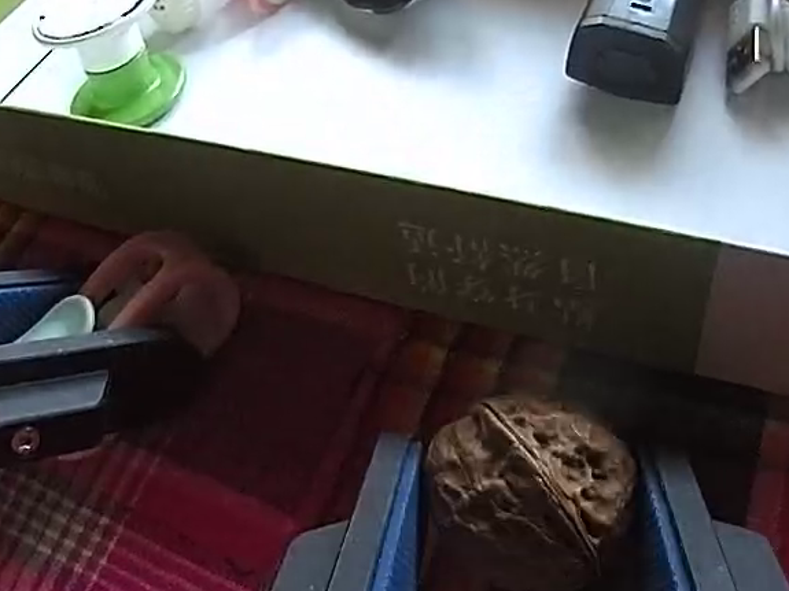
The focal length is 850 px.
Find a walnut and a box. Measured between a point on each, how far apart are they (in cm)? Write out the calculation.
Walnut: pixel (528, 481), depth ≈ 10.7 cm
Box: pixel (674, 259), depth ≈ 12.0 cm
Gap in the image plane ≈ 3.5 cm
Depth gap = 12.0 - 10.7 = 1.3 cm
Straight-line distance = sqrt(gap in the image plane^2 + depth gap^2) = sqrt(3.5^2 + 1.3^2) = 3.7 cm
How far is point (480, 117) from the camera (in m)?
0.190
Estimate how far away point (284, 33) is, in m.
0.219
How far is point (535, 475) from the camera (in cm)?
10.6
